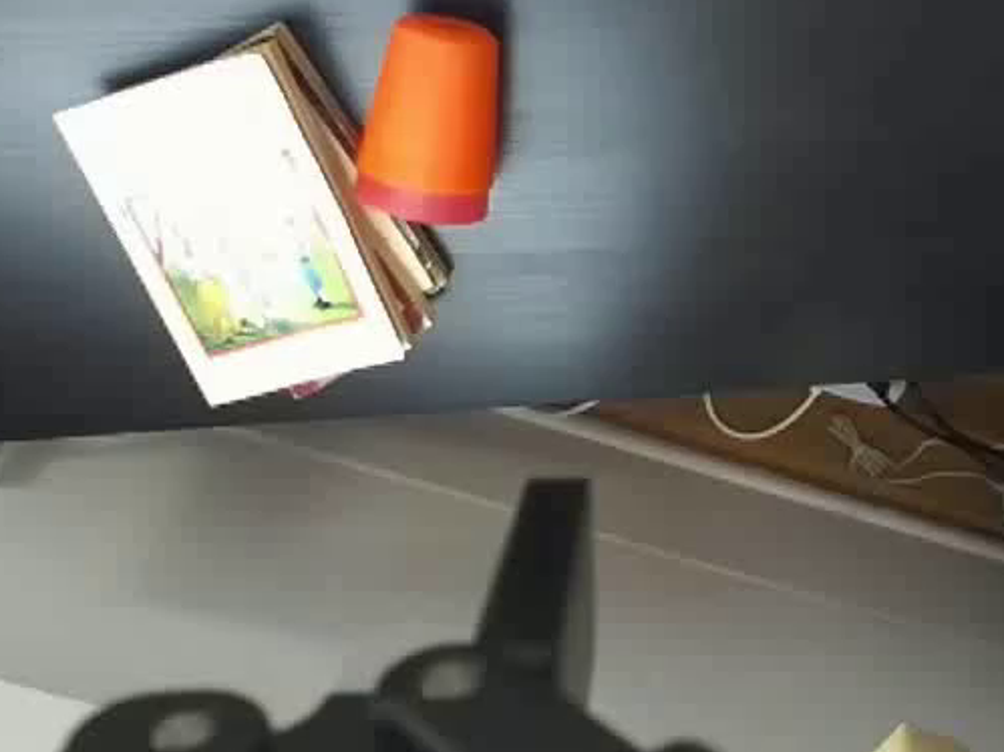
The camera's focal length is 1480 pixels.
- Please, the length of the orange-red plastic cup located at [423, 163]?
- Approximately 4.3in.
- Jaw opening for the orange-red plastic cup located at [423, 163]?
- Approximately 2.7in.
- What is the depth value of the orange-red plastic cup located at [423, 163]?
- Approximately 31.3in.
